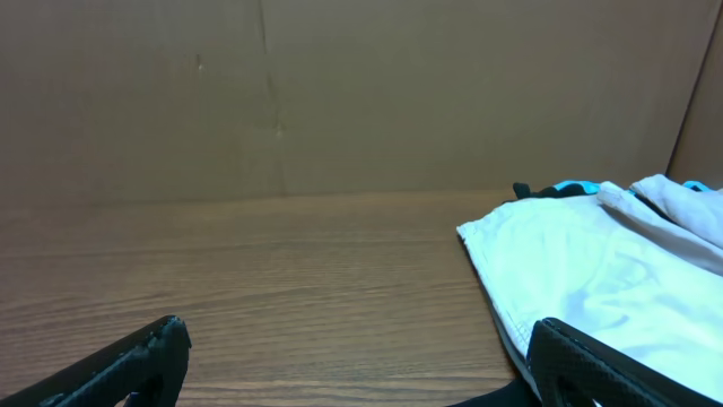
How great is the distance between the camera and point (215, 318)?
0.37 m

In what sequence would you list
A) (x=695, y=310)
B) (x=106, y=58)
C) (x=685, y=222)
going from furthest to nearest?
(x=106, y=58)
(x=685, y=222)
(x=695, y=310)

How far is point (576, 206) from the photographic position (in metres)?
0.46

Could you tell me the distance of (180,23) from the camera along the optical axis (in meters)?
0.51

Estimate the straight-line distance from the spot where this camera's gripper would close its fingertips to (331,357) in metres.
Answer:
0.25

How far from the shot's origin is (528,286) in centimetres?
35.3

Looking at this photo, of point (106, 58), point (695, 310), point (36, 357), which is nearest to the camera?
point (695, 310)

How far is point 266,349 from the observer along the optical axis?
0.33m

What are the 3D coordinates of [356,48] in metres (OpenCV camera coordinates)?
(-0.003, -0.223, 0.531)

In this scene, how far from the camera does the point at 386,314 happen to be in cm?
36.5

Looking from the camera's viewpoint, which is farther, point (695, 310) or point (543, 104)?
point (543, 104)

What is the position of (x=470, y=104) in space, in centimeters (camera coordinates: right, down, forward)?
(17.5, -15.2, 57.1)

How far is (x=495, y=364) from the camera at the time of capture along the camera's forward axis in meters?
0.30

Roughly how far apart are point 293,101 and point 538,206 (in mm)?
378

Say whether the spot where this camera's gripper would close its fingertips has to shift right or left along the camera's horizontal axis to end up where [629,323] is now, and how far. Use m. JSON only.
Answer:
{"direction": "right", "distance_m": 0.201}

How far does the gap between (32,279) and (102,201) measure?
215 millimetres

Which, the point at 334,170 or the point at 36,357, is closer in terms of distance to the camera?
the point at 36,357

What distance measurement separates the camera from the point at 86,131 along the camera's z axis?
575 millimetres

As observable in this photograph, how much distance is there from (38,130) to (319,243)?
489 millimetres

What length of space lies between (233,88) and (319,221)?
0.24 meters

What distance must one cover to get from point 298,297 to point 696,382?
0.32m

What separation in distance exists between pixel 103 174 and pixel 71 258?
180 mm

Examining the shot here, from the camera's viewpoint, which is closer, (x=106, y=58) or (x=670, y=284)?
(x=670, y=284)

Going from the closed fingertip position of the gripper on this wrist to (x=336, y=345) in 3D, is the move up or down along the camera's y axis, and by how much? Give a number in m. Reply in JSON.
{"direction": "down", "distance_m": 0.095}

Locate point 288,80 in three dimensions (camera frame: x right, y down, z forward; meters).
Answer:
(-0.104, -0.182, 0.549)

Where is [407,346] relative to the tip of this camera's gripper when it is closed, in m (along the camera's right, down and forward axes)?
(0.044, 0.094, 0.232)

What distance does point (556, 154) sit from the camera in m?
0.61
